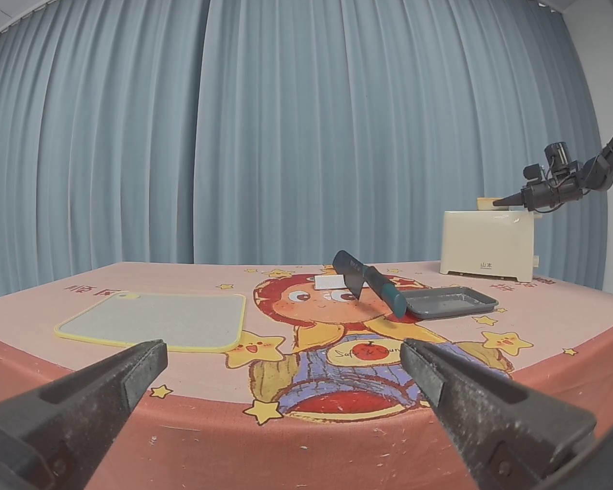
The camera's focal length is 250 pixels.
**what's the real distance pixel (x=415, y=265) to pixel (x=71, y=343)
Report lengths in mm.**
Close to 769mm.

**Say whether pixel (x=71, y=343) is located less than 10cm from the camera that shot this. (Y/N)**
N

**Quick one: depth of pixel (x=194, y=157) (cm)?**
Roughly 107.9cm from the viewpoint.

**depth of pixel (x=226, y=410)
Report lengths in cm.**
It's 16.9cm away.

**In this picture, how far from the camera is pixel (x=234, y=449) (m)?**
Maybe 0.151m.

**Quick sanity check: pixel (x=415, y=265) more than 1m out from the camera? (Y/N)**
N

